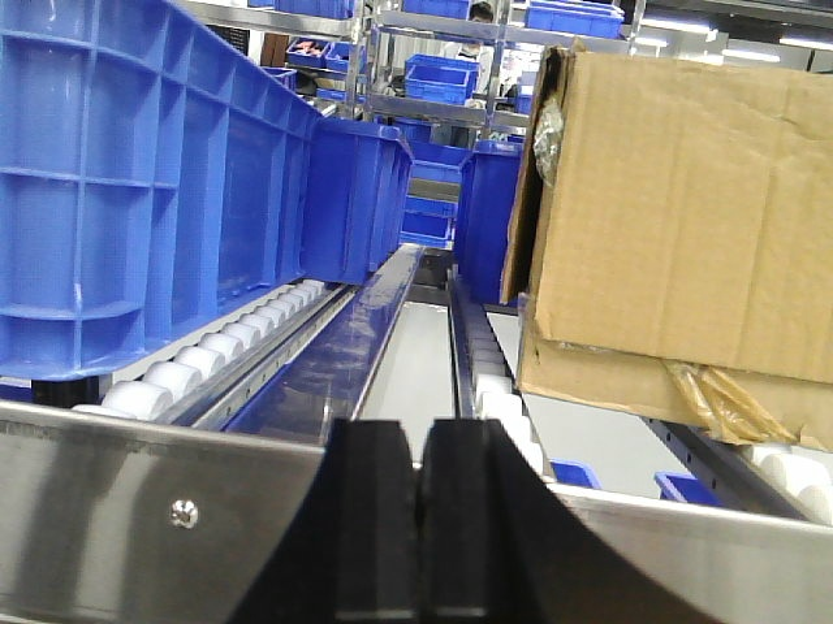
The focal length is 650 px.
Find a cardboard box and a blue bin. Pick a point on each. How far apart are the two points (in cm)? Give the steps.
Cardboard box: at (677, 221), depth ≈ 32.1 cm
Blue bin: at (145, 182), depth ≈ 29.0 cm
Offset in the image plane ≈ 25.0 cm
Depth offset = 32.1 − 29.0 = 3.1 cm
Total distance = √(offset in the image plane² + depth offset²) = √(25.0² + 3.1²) = 25.2 cm
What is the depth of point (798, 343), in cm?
35.1
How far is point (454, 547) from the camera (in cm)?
8.2
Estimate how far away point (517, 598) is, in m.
0.07
